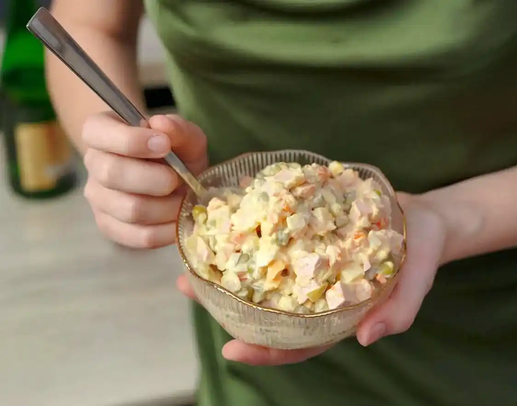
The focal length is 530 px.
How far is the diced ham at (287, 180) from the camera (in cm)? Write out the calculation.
Edges: (274, 179), (305, 179)
True size ≈ 2.8 cm
Apparent size = 305 − 274 = 31 px
Depth = focal length × true size ÷ apparent size = 530 × 2.8 ÷ 31 = 47.9 cm
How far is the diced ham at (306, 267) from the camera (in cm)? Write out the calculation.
Edges: (295, 273), (323, 259)
True size ≈ 2.6 cm
Apparent size = √((323 − 295)² + (273 − 259)²) = 31 px
Depth = focal length × true size ÷ apparent size = 530 × 2.6 ÷ 31 = 44.5 cm
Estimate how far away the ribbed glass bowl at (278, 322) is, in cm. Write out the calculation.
Edges: (177, 244), (405, 244)
True size ≈ 19.5 cm
Apparent size = 405 − 177 = 228 px
Depth = focal length × true size ÷ apparent size = 530 × 19.5 ÷ 228 = 45.3 cm
